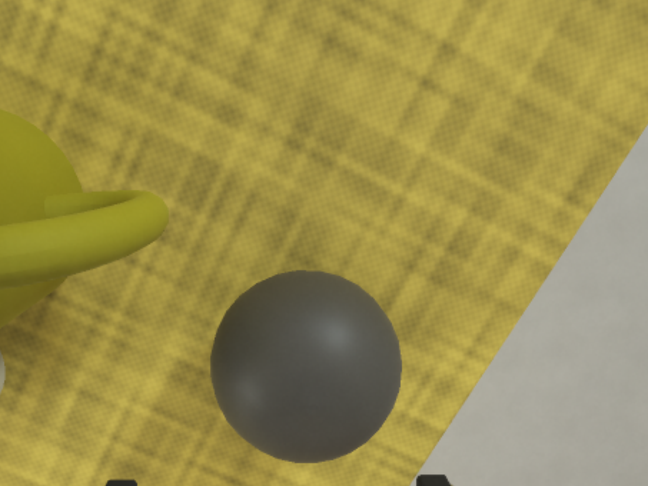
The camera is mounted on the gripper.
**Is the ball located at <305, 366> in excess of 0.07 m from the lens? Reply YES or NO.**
YES

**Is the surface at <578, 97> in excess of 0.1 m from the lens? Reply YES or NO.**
YES

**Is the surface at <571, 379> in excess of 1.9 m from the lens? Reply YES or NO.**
NO

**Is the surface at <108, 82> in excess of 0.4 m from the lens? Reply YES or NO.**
NO

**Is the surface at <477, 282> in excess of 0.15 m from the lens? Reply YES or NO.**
YES

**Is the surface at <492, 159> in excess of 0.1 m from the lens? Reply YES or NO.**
YES

